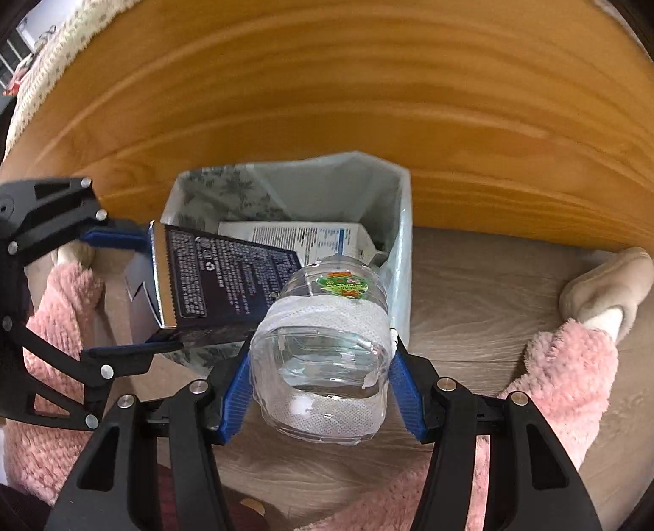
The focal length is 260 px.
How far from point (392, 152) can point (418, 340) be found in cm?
26.2

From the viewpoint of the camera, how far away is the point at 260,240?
32.8 cm

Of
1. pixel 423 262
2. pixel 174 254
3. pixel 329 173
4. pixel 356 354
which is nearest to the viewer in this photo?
pixel 356 354

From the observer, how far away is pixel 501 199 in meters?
0.24

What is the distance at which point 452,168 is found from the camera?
214 millimetres

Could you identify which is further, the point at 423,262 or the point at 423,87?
the point at 423,262

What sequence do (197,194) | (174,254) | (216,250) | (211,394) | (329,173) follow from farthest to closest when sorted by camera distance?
1. (197,194)
2. (329,173)
3. (216,250)
4. (174,254)
5. (211,394)

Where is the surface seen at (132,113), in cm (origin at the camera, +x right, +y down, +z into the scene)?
(-18.4, -14.6, 16.5)

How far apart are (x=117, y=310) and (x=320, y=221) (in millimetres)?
529

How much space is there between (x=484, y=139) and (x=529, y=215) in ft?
0.50

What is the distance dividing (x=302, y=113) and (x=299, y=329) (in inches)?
6.55

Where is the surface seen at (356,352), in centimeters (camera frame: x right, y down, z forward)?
(1.1, 3.4, 9.7)

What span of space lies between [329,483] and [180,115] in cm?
49.9

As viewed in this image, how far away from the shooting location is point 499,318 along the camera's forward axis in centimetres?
33.7

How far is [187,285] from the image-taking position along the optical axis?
0.388 feet

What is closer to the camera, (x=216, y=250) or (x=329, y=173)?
(x=216, y=250)

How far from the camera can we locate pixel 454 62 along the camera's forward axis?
112mm

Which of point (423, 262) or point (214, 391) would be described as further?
point (423, 262)

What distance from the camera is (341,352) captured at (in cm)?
9.8

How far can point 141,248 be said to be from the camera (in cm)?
12.1

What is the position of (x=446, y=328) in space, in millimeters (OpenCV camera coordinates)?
(176, 93, 350)

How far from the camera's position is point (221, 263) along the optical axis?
0.14m

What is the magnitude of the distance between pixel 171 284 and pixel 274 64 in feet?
0.50
